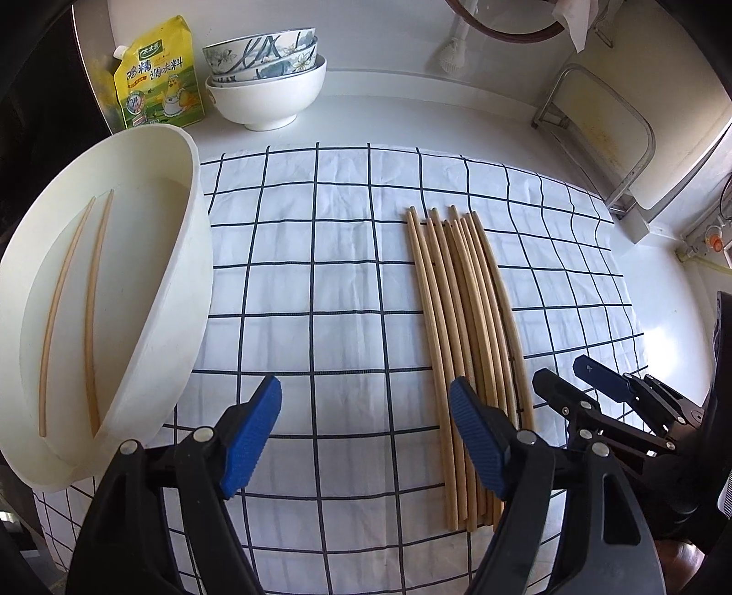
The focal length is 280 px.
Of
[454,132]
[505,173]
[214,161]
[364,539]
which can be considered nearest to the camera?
[364,539]

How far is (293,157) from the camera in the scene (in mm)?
221

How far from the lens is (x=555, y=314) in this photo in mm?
202

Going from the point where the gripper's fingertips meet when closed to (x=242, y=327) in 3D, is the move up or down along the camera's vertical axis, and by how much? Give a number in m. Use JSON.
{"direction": "up", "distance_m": 0.022}

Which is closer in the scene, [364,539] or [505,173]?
[364,539]

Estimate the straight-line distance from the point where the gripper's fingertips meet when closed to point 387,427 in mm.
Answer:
48

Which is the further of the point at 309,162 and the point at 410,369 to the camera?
the point at 309,162

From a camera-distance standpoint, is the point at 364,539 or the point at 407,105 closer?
the point at 364,539

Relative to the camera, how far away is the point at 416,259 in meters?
0.202

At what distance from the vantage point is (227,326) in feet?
0.559

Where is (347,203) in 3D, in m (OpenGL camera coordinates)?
(-0.016, 0.085, -0.218)

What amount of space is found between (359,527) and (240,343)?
138 mm

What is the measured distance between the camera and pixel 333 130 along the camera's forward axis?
10.68 inches

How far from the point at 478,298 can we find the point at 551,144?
0.396 meters

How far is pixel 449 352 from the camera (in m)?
0.176

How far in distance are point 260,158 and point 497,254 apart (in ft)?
0.752

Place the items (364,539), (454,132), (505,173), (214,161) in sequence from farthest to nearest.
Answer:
(454,132), (505,173), (214,161), (364,539)

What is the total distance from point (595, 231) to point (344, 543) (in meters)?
0.399

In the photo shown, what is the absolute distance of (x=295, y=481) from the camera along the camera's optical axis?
0.451ft

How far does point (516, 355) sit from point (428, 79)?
1.259ft

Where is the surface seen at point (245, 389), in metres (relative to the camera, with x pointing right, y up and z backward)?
(-0.074, -0.050, -0.156)

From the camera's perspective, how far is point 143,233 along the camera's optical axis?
16.4 cm

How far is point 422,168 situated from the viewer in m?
0.230

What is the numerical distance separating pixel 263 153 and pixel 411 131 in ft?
0.586

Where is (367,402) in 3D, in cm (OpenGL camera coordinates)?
(0.1, -5.7, -16.2)

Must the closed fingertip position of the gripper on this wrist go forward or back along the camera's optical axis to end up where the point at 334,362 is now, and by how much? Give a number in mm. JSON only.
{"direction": "forward", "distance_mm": 38}

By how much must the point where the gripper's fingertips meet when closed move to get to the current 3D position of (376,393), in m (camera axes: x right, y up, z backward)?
(0.007, -0.018, -0.034)
